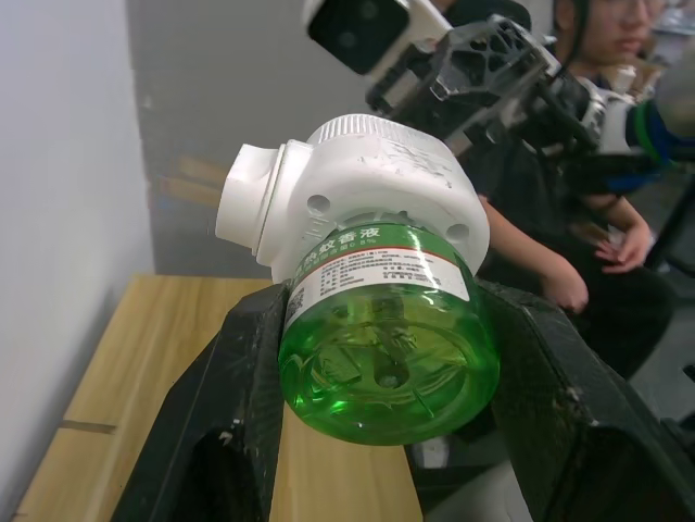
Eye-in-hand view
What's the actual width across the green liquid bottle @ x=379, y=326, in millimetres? ~38 mm
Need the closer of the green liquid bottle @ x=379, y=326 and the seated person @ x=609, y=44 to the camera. the green liquid bottle
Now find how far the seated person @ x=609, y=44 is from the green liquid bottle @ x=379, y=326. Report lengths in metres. ~1.11 m
